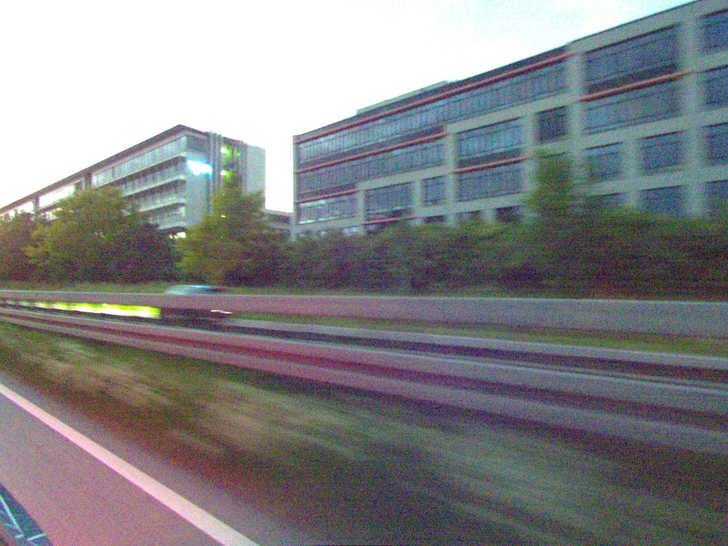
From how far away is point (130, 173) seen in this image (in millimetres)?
79142

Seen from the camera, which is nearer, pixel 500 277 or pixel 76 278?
pixel 500 277

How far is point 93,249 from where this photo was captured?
53041 millimetres

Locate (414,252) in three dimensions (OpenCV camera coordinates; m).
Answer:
(3.05, -1.21, 27.56)

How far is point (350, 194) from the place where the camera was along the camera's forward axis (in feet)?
153

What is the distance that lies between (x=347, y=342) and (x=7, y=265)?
285 feet

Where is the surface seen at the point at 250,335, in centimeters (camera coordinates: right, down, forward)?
(-327, 173, 1300)

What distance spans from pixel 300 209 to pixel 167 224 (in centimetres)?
2974

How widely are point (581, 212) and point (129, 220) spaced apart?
196ft

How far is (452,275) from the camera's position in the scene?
28300 mm

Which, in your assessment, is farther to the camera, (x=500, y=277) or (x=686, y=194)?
(x=686, y=194)

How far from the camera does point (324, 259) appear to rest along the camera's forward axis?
36.3 meters

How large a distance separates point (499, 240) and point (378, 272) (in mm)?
8604

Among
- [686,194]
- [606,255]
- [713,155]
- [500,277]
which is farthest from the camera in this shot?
[713,155]

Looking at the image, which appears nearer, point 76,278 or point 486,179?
point 486,179

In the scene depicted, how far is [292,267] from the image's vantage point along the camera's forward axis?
3706 centimetres

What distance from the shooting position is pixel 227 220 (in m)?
37.1

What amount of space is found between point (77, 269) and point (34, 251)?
651cm

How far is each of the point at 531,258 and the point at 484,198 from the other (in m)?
22.1

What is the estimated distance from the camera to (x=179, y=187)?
66621 mm

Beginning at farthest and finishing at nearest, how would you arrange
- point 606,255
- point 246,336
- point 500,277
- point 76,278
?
point 76,278 > point 500,277 > point 606,255 > point 246,336

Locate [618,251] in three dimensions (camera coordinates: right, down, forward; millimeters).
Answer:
(12592, -1029, 22642)

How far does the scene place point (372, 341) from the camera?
37.9ft
